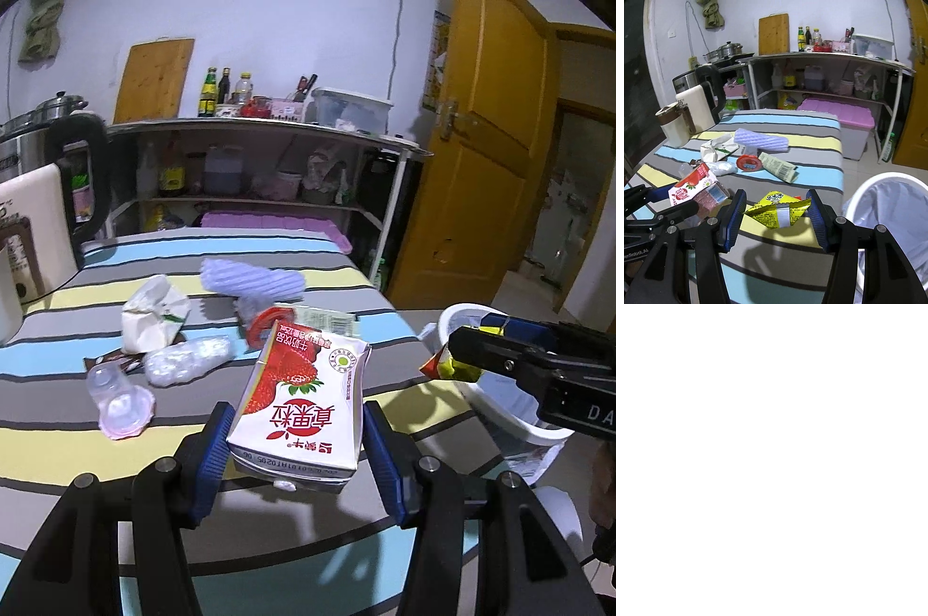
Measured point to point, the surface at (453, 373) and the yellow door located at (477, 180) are 1.244 metres apart.
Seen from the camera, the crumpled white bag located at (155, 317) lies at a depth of 0.207 metres.
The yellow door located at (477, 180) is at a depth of 1.025 metres.
